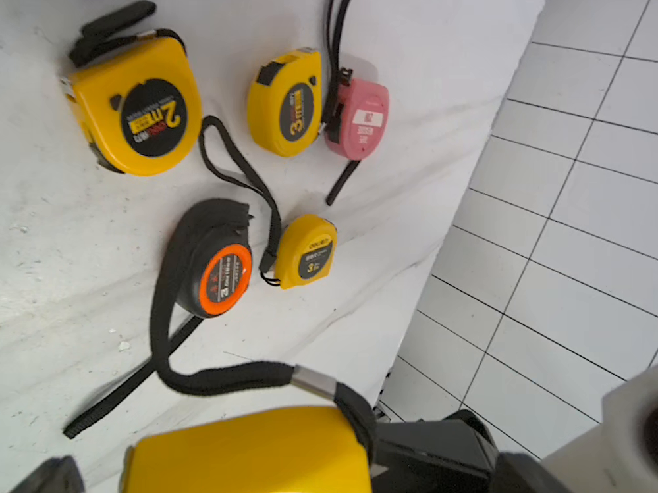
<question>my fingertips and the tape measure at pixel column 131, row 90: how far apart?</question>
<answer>The gap between the jaw tips and the tape measure at pixel column 131, row 90 is about 16.2 centimetres.</answer>
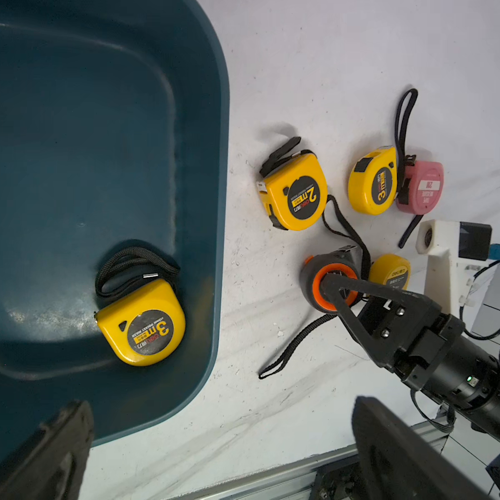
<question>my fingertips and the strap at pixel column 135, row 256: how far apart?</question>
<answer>The gap between the jaw tips and the strap at pixel column 135, row 256 is about 14.5 centimetres.</answer>
